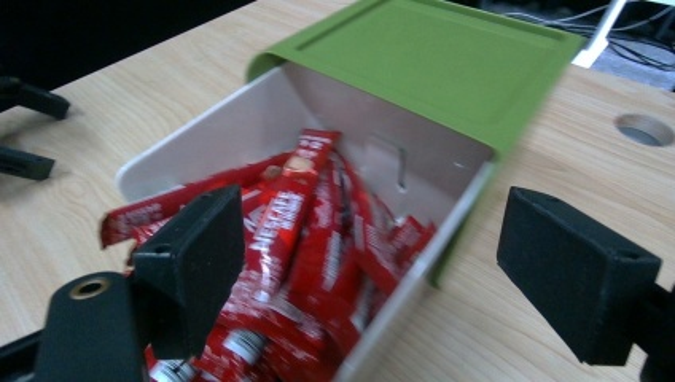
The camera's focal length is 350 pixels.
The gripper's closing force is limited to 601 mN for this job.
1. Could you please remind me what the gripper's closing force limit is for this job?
The closing force limit is 601 mN.
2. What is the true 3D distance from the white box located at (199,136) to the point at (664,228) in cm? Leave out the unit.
33.4
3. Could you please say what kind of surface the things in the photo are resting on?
A light wood-grain tabletop
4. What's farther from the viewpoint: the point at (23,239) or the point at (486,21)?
point at (23,239)
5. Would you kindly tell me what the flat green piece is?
An open lid
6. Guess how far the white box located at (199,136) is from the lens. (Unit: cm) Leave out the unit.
18.3
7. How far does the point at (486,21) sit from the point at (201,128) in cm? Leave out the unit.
18.6
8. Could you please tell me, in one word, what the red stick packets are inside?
Box
